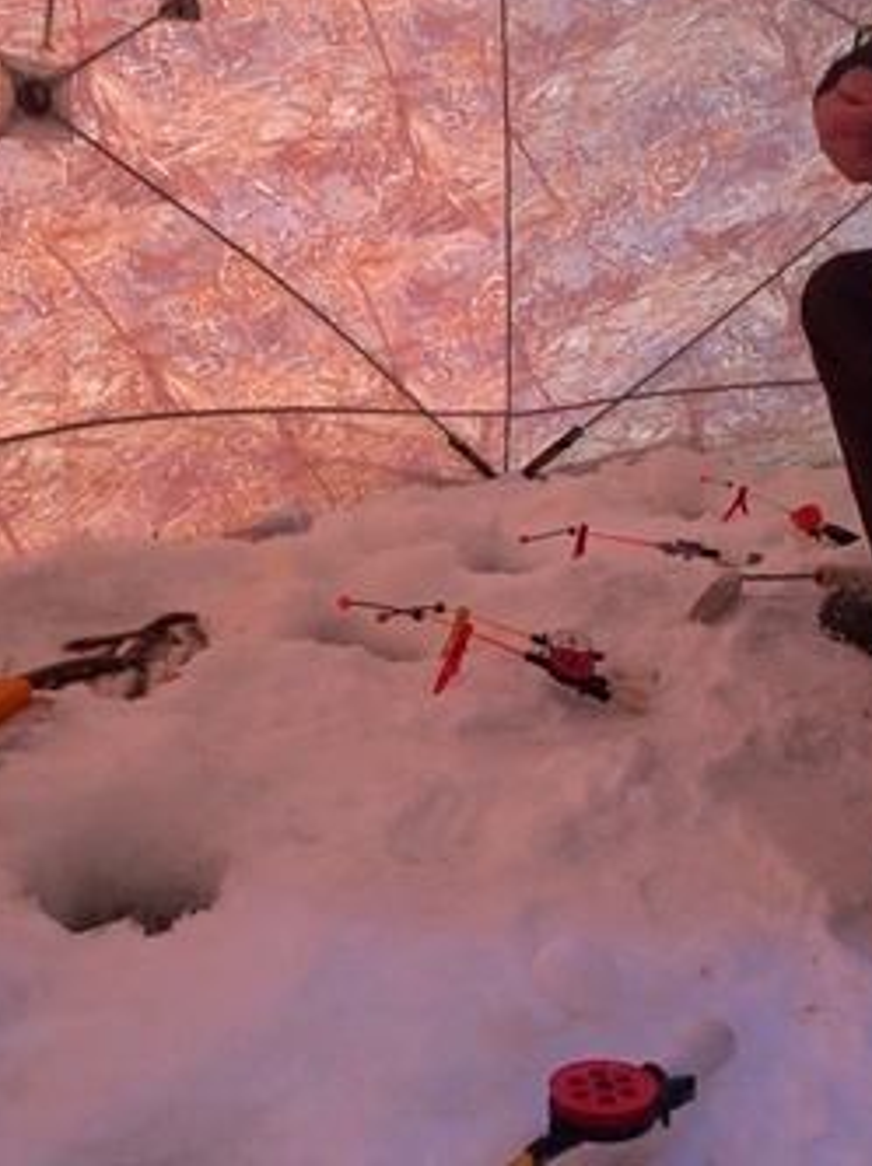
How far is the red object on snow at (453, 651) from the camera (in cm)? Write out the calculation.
Endpoints: (462, 607), (442, 693)
Real size: about 10.8 cm
Apparent size = sqrt((462 - 442)^2 + (693 - 607)^2) = 88 px
Focal length: about 1600 px
Distance from the camera = focal length * real size / apparent size = 1600 * 10.8 / 88 = 196.4 cm
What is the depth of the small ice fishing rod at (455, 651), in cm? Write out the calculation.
Endpoints: (338, 599), (614, 695)
Real size: about 35.7 cm
Apparent size = sqrt((614 - 338)^2 + (695 - 599)^2) = 292 px
Distance from the camera = focal length * real size / apparent size = 1600 * 35.7 / 292 = 195.6 cm
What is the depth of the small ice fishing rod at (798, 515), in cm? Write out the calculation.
Endpoints: (703, 479), (861, 539)
Real size: about 26.1 cm
Apparent size = sqrt((861 - 703)^2 + (539 - 479)^2) = 169 px
Distance from the camera = focal length * real size / apparent size = 1600 * 26.1 / 169 = 247.1 cm
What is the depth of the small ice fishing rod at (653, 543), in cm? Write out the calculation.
Endpoints: (517, 539), (759, 554)
Real size: about 36.3 cm
Apparent size = sqrt((759 - 517)^2 + (554 - 539)^2) = 242 px
Distance from the camera = focal length * real size / apparent size = 1600 * 36.3 / 242 = 240.0 cm
